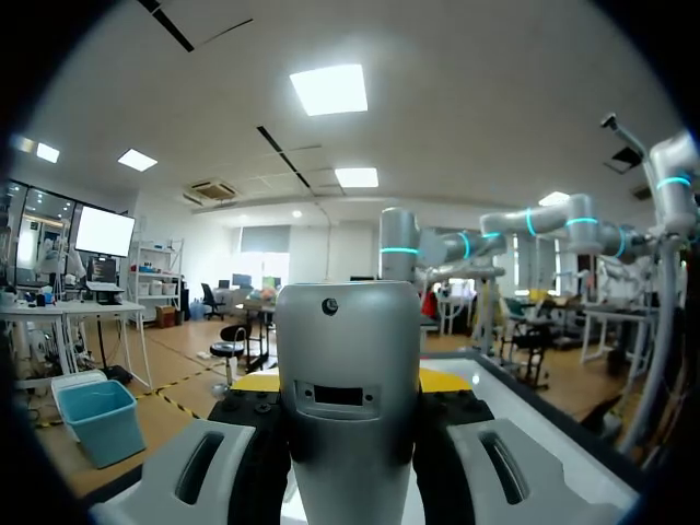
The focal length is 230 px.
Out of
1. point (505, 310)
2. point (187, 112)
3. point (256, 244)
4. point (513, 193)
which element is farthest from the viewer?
point (256, 244)

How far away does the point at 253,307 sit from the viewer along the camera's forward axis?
2.111 m

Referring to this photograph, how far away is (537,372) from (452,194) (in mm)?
3094

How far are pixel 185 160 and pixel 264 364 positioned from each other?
9.700 ft

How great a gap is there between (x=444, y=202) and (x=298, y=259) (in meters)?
3.412

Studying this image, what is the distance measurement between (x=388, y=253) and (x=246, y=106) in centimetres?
216.8

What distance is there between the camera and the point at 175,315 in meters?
3.411

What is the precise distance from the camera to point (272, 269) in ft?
17.342

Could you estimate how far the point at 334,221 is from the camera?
5.301 m

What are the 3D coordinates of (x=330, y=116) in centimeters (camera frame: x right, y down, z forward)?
(-24.7, -154.0, 193.5)

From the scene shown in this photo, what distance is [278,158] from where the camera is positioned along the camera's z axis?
2.712 m

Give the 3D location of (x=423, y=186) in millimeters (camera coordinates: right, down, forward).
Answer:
(1113, -1377, 3502)

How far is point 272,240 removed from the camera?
534.8 cm

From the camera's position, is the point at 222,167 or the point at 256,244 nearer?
the point at 222,167

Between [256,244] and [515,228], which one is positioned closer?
[515,228]

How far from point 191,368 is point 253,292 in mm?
1156

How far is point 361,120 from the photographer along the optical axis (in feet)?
6.580

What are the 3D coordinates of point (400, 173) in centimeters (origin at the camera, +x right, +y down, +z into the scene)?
(66.2, -142.6, 314.3)

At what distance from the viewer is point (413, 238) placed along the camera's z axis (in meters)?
0.577

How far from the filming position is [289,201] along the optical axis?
417.0 cm

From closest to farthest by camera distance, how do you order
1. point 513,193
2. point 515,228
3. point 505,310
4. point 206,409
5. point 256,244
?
1. point 515,228
2. point 206,409
3. point 505,310
4. point 513,193
5. point 256,244

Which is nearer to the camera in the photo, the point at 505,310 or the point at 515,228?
the point at 515,228

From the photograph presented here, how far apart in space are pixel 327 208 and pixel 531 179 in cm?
375.0
